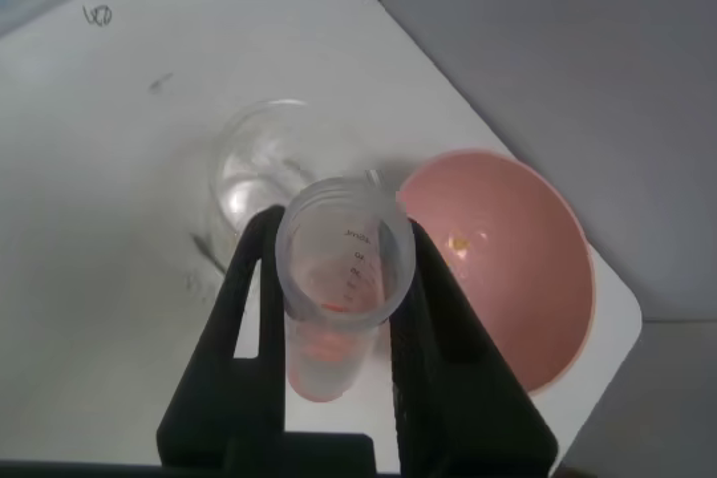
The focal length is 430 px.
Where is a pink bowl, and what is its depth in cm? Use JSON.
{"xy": [495, 218], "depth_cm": 30.8}
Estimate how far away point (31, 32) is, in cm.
28.3
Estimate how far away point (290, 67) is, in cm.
33.0
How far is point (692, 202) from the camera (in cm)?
29.2
